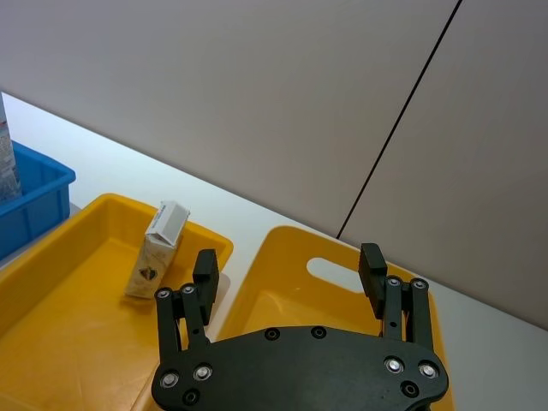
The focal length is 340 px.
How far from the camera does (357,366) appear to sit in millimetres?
110

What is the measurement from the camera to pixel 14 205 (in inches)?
14.26

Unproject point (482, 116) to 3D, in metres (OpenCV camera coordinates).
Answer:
(0.278, -0.119, 0.449)

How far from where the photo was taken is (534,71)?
1.324 ft

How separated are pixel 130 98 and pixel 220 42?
202 mm

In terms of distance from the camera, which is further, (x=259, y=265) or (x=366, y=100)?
(x=366, y=100)

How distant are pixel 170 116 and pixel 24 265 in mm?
342

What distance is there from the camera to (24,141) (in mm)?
554

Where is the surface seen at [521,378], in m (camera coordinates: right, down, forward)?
(0.361, 0.256, 0.491)

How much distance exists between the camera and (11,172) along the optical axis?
1.306 feet

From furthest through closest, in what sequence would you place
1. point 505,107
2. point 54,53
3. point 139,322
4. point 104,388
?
point 54,53, point 505,107, point 139,322, point 104,388

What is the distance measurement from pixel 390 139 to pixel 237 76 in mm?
252

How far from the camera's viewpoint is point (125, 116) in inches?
23.88

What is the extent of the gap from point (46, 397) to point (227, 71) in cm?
45.5

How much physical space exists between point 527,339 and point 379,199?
34.3 cm

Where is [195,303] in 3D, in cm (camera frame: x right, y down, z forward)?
(-3.6, 4.4, 14.9)

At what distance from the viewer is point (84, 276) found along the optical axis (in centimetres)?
39.7

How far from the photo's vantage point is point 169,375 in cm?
11.4

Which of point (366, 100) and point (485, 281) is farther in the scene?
point (485, 281)

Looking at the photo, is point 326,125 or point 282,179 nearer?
point 326,125

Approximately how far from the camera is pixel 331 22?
0.443m

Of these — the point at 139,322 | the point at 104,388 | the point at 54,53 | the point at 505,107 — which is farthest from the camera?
the point at 54,53

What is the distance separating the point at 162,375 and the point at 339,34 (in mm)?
458
